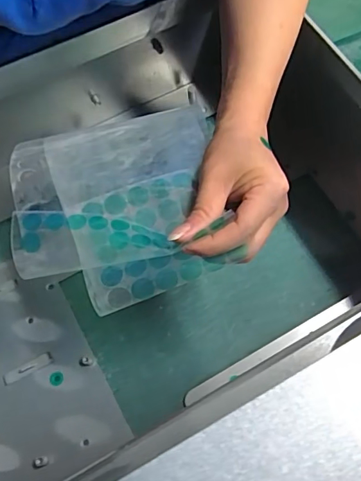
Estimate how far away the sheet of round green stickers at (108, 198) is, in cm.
30.5
